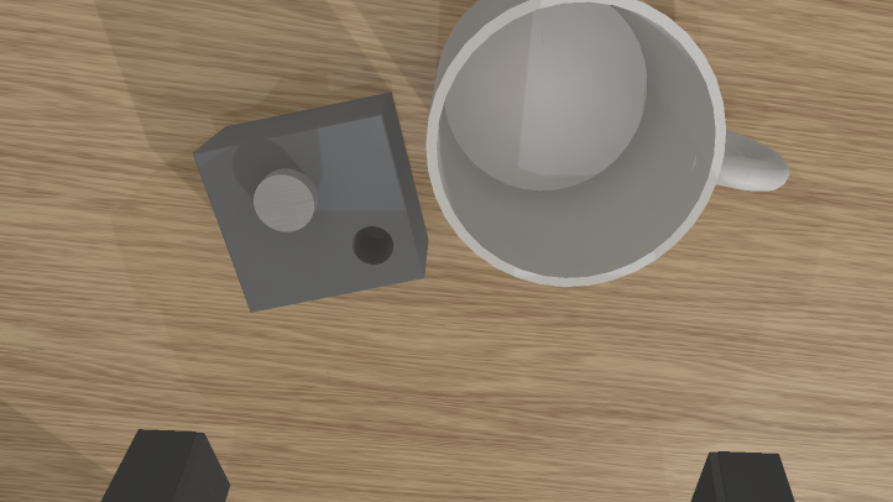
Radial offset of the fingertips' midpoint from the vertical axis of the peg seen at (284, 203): 6.2 cm
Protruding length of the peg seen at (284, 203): 0.8 cm
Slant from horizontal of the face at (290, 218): 0°
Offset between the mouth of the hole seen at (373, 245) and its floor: 2.7 cm
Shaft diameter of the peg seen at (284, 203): 2.1 cm
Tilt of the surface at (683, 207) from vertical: 0°
